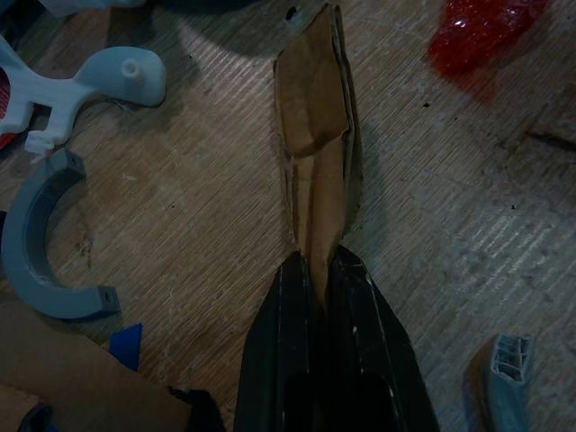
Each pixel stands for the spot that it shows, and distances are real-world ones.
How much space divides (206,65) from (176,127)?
0.095 feet

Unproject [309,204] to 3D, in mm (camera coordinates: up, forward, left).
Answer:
(3, 107, -5)

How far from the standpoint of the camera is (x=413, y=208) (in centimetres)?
12.1

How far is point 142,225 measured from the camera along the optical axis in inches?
5.31

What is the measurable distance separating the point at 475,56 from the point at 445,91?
0.017m

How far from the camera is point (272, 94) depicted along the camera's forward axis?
141 mm

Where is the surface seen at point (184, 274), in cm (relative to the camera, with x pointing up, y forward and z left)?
(-2.1, 12.8, 3.7)

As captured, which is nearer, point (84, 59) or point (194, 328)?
point (194, 328)

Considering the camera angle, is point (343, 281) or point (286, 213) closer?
point (343, 281)

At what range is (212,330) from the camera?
120mm

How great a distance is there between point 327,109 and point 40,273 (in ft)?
0.375

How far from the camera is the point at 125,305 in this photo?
0.421 ft

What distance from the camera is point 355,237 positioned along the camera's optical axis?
4.76 inches

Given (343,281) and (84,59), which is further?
(84,59)

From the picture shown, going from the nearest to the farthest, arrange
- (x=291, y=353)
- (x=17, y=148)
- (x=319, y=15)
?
(x=291, y=353) < (x=319, y=15) < (x=17, y=148)

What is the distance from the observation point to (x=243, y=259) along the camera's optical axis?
0.126 meters

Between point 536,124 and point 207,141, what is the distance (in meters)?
0.114

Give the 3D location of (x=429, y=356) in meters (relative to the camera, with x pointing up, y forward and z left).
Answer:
(-0.042, 0.109, -0.040)

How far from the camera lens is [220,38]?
152 millimetres

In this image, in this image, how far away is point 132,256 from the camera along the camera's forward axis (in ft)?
0.436

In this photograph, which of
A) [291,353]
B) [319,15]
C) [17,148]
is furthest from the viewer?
[17,148]

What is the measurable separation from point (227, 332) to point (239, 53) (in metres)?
0.107

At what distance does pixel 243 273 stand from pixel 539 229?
0.310 feet
